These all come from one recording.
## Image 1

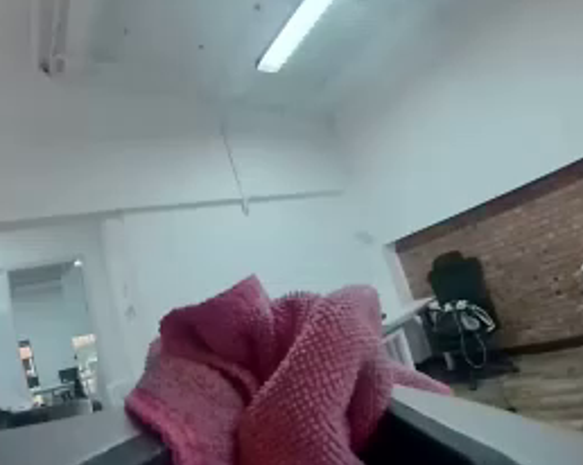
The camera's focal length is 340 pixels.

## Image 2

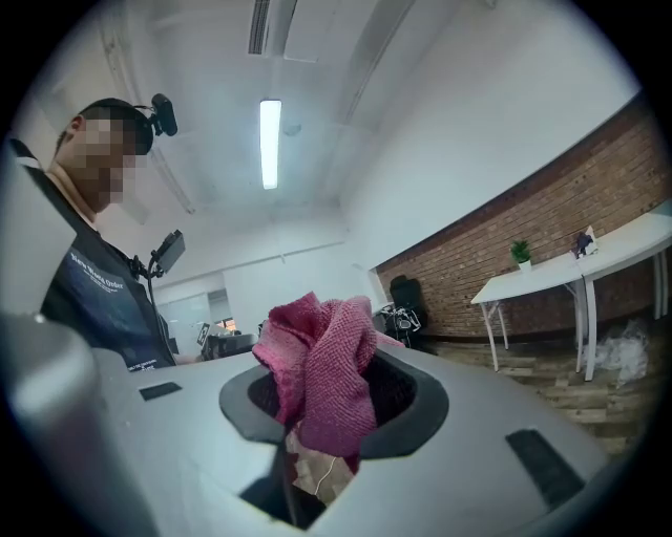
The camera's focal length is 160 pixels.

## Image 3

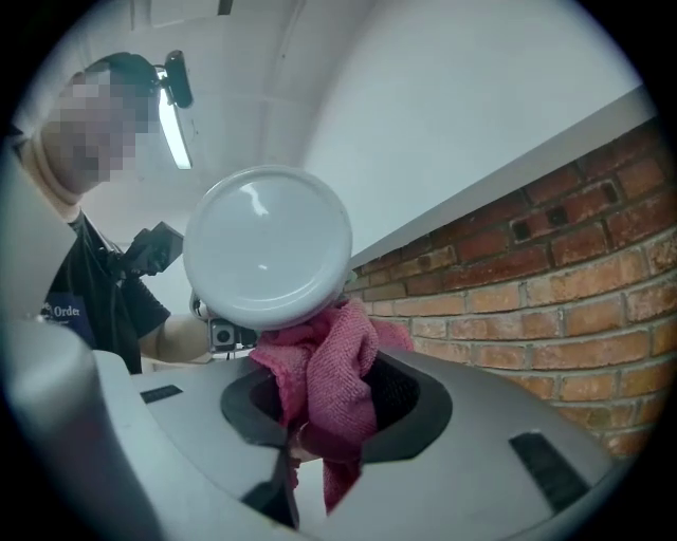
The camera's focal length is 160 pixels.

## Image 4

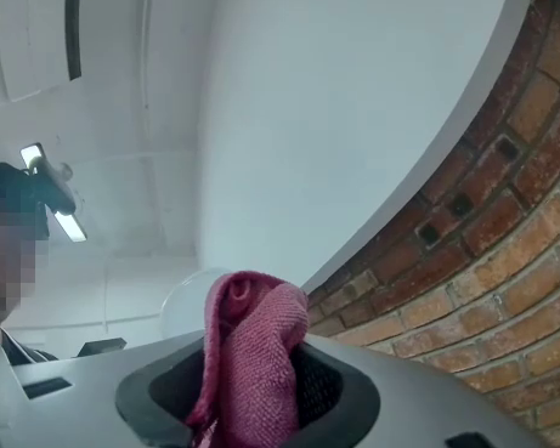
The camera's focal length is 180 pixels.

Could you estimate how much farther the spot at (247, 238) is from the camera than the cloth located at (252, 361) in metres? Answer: Around 0.64 m deeper.
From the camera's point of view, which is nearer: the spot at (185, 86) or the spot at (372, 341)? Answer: The spot at (372, 341), I think.
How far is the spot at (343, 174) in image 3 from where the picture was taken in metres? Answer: 0.60 m.
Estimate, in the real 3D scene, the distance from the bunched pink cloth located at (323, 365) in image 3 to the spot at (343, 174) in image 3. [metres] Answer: About 0.69 m, straight-line.
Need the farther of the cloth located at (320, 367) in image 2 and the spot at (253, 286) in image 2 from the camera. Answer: I'd go with the spot at (253, 286) in image 2.
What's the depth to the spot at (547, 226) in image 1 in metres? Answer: Maybe 2.49 m.
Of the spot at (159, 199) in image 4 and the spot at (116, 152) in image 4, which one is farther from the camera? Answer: That would be the spot at (159, 199) in image 4.
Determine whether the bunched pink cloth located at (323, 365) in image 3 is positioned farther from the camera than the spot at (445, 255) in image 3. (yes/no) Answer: no
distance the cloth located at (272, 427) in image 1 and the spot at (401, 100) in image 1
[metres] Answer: About 3.72 m.
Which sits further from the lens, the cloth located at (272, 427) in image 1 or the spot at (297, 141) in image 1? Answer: The spot at (297, 141) in image 1 sits farther back.
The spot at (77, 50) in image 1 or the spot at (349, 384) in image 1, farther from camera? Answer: It would be the spot at (77, 50) in image 1.
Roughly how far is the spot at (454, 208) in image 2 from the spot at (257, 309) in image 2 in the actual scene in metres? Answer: 3.05 m or so.
